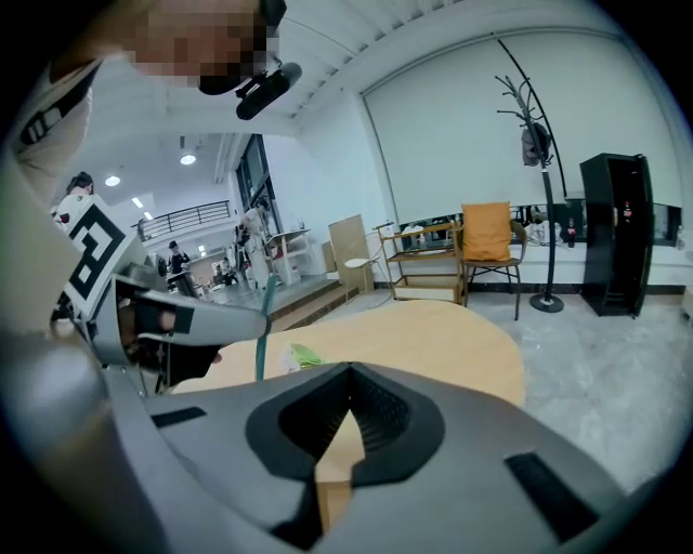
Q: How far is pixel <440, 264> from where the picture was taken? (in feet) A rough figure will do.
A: About 5 ft.
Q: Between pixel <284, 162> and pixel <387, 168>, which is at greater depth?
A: Pixel <284, 162>, it's more distant.
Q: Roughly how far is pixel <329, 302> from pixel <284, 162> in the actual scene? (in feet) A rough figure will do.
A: Best guess: 9 ft.
